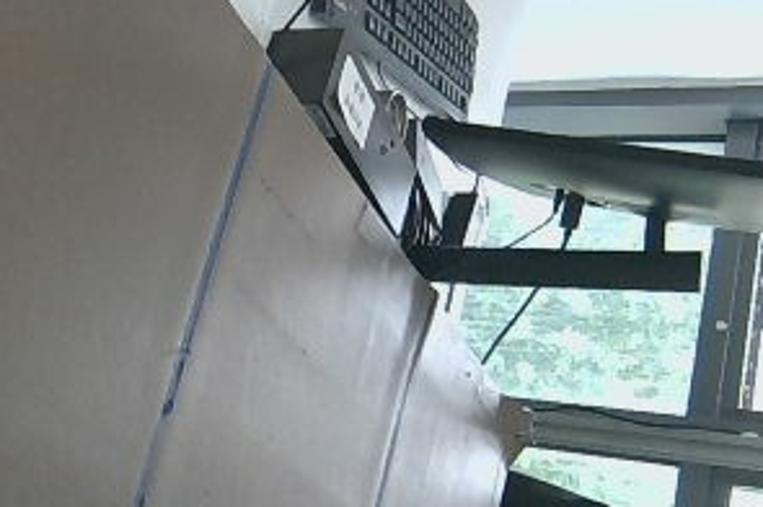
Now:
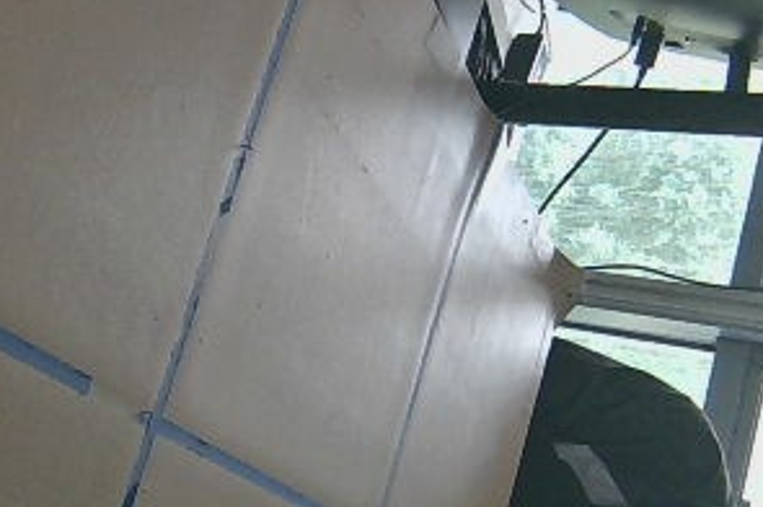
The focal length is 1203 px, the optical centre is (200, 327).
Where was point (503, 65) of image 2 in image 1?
[440, 227]
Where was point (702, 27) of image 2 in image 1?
[617, 196]
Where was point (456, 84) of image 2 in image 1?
[389, 262]
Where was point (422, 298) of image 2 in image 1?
[368, 461]
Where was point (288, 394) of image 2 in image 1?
out of view
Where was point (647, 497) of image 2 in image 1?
out of view
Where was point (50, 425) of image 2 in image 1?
out of view
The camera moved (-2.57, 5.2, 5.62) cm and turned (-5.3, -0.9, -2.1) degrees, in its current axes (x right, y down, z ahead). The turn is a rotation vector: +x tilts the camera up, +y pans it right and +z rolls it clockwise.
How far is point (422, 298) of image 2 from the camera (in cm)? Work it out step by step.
Match in image 1: (368, 461)
Lens distortion: small
With the camera's turn undone = (368, 461) rotated by (5.3, 0.9, 2.1) degrees = (383, 356)
Disparity in y = 356 − 298 = 58 px
Pixels from centre = 356 − 327 = 29 px
Depth = (focal length × move down − pixels from centre × move ahead) ÷ disparity = (1203 × 5.2 − 29 × 5.62) ÷ 58 = (6255.6 − 162.98) ÷ 58 = 6092.62 ÷ 58 = 105.0 cm
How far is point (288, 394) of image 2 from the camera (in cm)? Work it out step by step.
Match in image 1: out of view, so can't triangulate
Depth ≈ 83.4 cm
